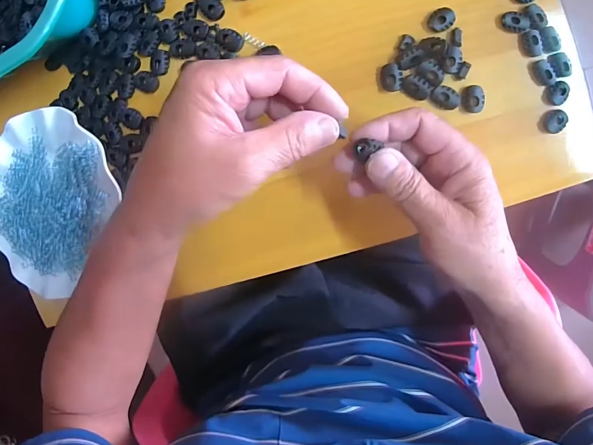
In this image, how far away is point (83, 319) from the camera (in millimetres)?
252

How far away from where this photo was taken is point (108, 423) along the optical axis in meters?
0.308

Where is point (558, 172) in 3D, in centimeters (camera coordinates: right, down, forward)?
(21.7, -4.2, 29.9)

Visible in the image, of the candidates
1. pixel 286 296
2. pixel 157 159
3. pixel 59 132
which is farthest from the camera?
pixel 286 296

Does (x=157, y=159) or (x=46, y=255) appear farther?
(x=46, y=255)

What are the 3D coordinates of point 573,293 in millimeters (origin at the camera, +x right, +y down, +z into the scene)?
(452, 119, 572)

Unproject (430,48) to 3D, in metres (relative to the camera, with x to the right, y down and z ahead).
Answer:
(0.099, -0.130, 0.283)

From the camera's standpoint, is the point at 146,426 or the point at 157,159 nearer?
the point at 157,159

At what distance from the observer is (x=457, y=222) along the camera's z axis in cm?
22.6

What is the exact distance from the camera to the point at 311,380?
13.47 inches

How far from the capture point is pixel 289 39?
1.005ft

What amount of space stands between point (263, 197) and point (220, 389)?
0.802 feet

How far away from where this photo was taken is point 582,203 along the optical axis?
59.7 cm

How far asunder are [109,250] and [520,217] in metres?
0.805

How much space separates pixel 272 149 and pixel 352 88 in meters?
0.138

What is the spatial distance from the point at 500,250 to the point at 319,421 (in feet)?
0.652

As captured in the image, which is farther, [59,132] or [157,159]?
[59,132]

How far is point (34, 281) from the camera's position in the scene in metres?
0.379

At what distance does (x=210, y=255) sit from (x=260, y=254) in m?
0.045

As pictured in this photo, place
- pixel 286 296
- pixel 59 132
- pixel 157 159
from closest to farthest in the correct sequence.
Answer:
1. pixel 157 159
2. pixel 59 132
3. pixel 286 296

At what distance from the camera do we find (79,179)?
1.115 feet

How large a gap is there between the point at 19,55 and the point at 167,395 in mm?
419

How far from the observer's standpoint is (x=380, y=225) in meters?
0.334
